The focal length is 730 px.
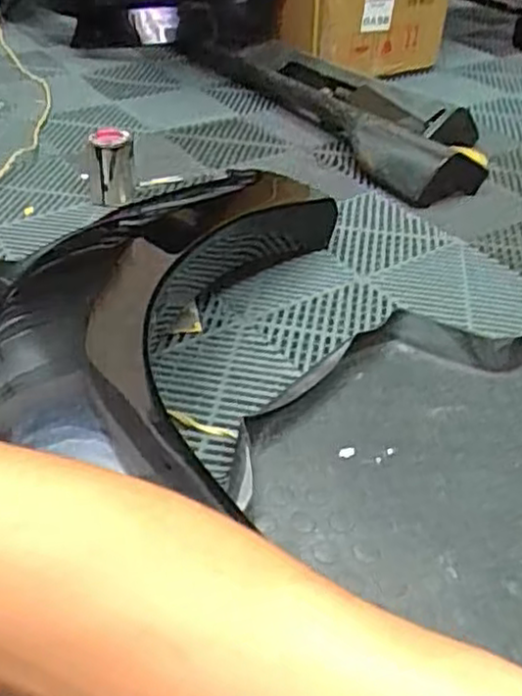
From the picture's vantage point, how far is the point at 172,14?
1.851 m

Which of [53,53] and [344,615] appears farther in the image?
[53,53]

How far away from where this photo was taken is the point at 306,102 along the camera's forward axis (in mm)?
1530

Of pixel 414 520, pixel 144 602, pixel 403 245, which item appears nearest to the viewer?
pixel 144 602

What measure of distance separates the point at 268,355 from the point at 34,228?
1.623 feet

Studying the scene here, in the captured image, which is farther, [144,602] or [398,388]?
[398,388]

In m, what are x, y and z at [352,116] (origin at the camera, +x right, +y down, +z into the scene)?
(0.175, -0.447, 1.397)

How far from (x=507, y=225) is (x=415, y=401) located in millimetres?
472

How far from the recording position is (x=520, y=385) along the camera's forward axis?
0.849 meters

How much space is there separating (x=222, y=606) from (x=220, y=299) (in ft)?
2.389

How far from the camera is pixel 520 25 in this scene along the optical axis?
1935 millimetres

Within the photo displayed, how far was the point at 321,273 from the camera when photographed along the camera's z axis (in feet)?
3.346

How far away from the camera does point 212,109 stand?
160.5 cm

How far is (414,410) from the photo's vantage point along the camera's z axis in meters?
0.808

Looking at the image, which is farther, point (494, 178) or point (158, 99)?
point (158, 99)

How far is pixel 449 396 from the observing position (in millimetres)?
826

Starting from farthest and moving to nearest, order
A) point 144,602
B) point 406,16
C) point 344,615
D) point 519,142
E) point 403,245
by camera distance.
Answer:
point 406,16 > point 519,142 > point 403,245 > point 344,615 > point 144,602

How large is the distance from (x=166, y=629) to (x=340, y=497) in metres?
0.492

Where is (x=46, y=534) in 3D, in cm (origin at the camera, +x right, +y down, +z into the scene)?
(-6.8, 5.9, 23.2)

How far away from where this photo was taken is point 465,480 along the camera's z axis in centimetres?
73.8

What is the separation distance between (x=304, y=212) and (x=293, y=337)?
0.210m

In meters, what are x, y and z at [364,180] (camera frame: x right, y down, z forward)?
(0.183, -0.295, 1.287)

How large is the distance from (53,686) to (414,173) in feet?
3.613
